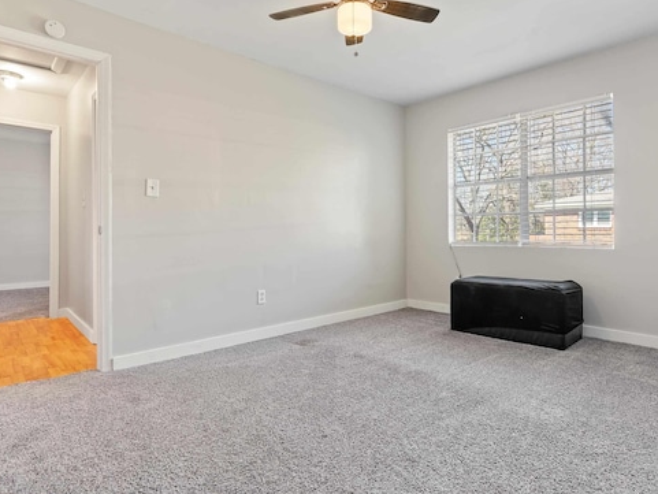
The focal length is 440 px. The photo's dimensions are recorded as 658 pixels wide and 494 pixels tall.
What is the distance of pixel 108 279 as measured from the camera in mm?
3051

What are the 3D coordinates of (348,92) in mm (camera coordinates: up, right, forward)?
(1624, 209, 4552)

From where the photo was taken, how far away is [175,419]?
223 cm

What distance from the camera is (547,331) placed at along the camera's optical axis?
3.35 m

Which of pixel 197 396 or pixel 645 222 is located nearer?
pixel 197 396

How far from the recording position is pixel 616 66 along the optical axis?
340 cm

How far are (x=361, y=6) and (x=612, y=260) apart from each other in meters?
2.83

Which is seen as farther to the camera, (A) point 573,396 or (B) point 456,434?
(A) point 573,396

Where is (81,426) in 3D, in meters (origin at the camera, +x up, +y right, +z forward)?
(-0.86, -1.19, 2.19)

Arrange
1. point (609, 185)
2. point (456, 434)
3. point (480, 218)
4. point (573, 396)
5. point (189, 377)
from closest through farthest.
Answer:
point (456, 434) → point (573, 396) → point (189, 377) → point (609, 185) → point (480, 218)

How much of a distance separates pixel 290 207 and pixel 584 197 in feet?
8.55

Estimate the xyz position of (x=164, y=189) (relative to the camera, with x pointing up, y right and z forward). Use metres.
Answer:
(0.42, -1.20, 3.28)

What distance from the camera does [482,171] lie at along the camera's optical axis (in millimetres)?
4462

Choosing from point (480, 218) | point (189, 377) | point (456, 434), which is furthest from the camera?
point (480, 218)

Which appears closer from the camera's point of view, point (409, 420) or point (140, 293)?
point (409, 420)

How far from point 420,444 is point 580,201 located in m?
2.84

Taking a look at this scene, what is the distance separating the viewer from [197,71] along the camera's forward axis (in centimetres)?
343

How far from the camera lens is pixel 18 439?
2.07 metres

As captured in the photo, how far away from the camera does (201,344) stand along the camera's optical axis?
11.4 feet

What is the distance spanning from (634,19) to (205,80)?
3.18 m

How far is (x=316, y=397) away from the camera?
8.08 feet

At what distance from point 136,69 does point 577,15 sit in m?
3.10

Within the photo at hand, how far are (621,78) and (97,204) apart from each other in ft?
13.4
